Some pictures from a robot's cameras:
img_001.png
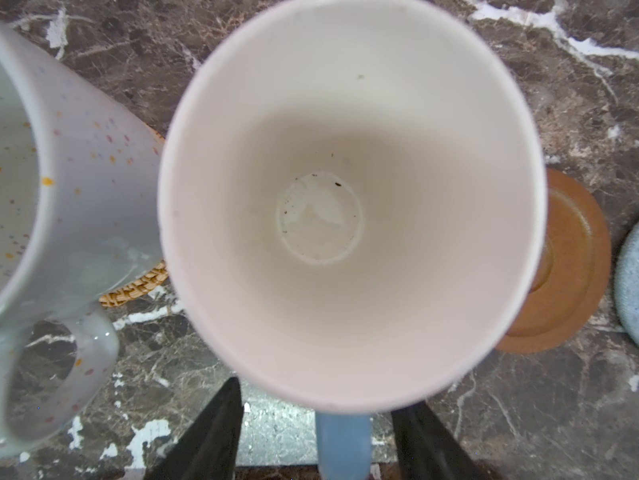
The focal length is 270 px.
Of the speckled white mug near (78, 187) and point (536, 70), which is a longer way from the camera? point (536, 70)
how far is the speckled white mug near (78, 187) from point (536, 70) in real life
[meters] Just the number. 0.245
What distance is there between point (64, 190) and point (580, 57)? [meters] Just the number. 0.275
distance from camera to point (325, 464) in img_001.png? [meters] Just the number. 0.070
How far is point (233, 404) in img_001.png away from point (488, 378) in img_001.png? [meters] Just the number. 0.176
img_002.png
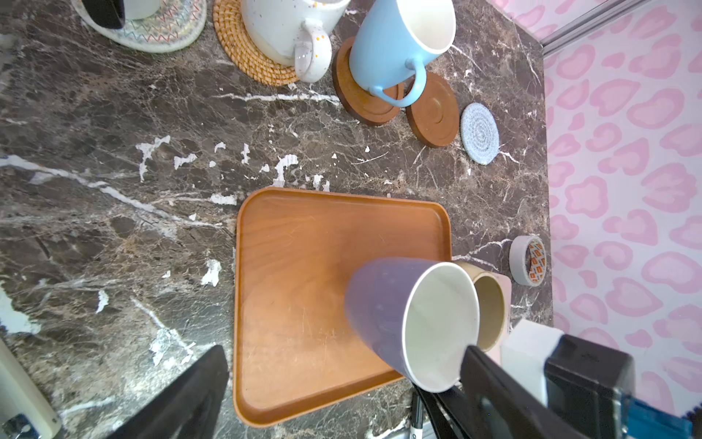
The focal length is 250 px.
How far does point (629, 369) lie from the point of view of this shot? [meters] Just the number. 0.109
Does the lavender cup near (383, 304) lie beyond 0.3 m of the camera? No
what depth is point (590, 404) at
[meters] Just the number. 0.108
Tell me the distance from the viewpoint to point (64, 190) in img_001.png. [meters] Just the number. 0.067
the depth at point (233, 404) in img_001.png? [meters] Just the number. 0.082
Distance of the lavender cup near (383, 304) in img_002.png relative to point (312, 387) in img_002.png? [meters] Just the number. 0.158
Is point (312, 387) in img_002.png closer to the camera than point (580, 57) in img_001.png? No
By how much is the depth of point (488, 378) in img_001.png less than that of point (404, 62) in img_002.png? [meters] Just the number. 0.072
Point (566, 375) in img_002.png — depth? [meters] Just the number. 0.113
